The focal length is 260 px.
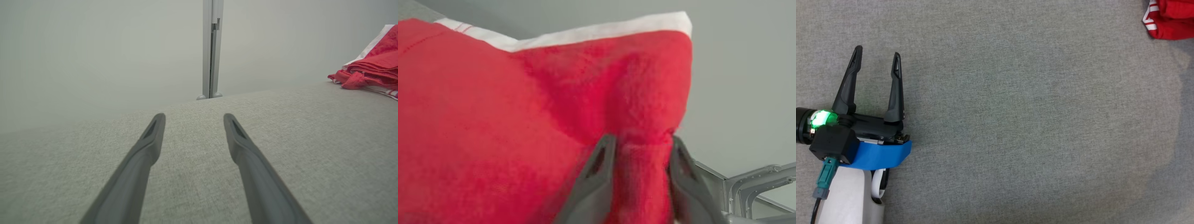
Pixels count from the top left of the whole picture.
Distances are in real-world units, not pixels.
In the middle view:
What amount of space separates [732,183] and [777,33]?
487mm

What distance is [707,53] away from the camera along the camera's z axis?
0.497 metres

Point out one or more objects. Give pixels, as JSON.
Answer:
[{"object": "white edge band", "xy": [601, 29]}, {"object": "red garment", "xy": [435, 151]}]

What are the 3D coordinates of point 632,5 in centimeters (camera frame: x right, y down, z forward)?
(6.2, -18.1, 45.6)

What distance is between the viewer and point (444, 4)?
0.522 m

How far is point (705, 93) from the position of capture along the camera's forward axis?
0.571 m

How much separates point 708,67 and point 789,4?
0.574 ft

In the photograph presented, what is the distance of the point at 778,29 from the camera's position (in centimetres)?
42.9

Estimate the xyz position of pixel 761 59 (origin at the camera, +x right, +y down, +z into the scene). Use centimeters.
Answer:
(31.8, -10.4, 47.0)

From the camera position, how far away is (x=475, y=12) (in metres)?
0.527

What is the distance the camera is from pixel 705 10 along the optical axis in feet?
1.430

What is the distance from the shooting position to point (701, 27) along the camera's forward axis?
459 mm

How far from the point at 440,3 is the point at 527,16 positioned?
15.2cm

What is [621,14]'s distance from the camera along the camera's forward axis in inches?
18.56
